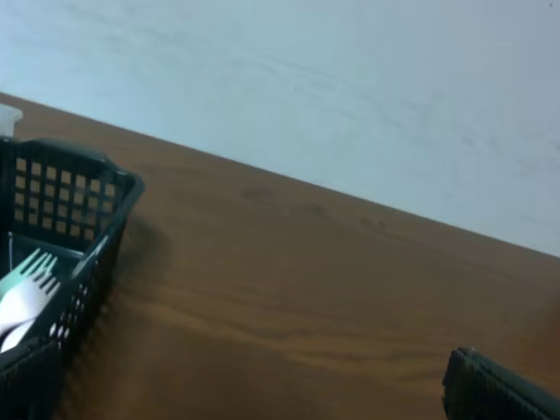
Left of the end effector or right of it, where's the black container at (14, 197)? left
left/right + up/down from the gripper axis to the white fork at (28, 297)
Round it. 15 centimetres left, then 9 centimetres down
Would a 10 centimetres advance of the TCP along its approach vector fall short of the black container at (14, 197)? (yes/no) yes
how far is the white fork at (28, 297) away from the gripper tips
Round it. approximately 24 centimetres
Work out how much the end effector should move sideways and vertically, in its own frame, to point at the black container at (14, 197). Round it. 19 centimetres left, then 5 centimetres down
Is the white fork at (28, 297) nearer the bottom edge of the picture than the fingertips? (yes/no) no
